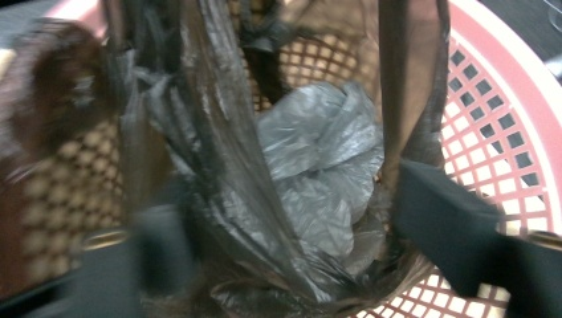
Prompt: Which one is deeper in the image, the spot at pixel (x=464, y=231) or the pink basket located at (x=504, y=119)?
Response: pink basket located at (x=504, y=119)

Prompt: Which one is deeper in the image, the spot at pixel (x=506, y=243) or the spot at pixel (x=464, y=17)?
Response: spot at pixel (x=464, y=17)

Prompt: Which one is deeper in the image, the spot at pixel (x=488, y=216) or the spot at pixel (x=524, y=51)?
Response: spot at pixel (x=524, y=51)

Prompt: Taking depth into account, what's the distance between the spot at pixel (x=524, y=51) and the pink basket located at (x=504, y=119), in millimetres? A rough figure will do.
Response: 38

